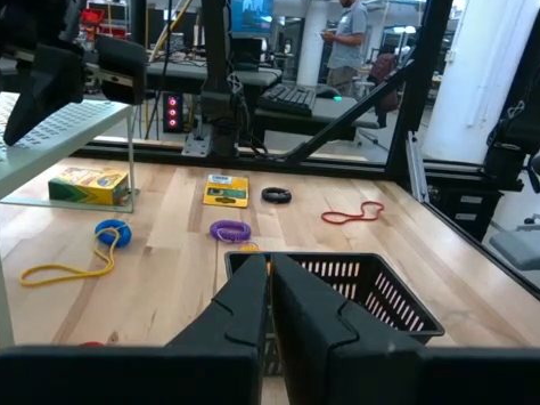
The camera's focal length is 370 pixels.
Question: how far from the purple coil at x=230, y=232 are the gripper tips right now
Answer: Roughly 15 inches.

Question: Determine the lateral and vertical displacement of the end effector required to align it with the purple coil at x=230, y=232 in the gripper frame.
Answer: 1 inch to the left and 6 inches down.

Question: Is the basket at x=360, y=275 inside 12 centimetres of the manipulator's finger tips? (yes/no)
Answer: no

